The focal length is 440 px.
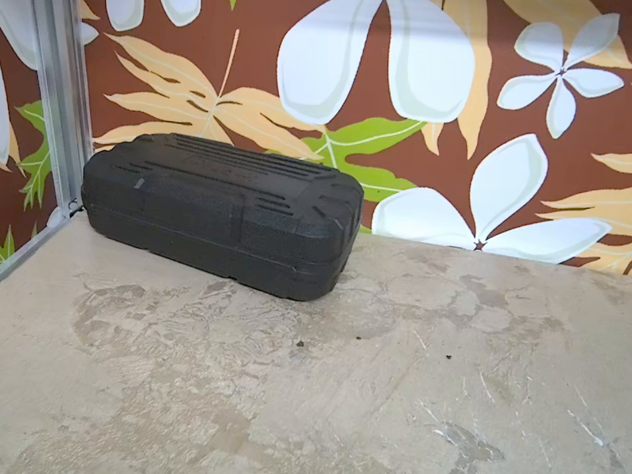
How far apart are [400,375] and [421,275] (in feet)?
0.456

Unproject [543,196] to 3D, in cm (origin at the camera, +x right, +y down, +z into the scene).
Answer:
(22.2, -3.4, 52.0)

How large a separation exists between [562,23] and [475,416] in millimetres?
335

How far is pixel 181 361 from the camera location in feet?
0.925

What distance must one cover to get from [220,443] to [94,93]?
413 millimetres

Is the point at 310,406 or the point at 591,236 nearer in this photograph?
the point at 310,406

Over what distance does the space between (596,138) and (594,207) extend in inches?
2.62

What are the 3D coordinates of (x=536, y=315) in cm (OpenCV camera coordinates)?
(17.4, 6.4, 41.1)

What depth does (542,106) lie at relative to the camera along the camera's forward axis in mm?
484

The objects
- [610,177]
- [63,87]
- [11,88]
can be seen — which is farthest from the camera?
[610,177]

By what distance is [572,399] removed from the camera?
12.91 inches

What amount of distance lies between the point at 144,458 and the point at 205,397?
0.053 m

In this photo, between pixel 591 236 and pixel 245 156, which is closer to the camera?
pixel 245 156

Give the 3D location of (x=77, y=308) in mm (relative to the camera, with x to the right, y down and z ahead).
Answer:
(-182, 51, 306)

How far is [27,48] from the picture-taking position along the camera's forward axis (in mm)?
416

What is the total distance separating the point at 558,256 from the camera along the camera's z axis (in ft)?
1.791

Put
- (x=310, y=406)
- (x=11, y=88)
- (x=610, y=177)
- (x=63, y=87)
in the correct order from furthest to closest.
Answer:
(x=610, y=177)
(x=63, y=87)
(x=11, y=88)
(x=310, y=406)

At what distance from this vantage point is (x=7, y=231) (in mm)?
405

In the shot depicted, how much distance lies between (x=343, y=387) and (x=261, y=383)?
2.13 inches

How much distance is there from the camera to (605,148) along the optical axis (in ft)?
1.638

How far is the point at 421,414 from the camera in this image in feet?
0.943

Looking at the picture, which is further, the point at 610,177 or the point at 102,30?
the point at 610,177

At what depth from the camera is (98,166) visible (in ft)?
1.219
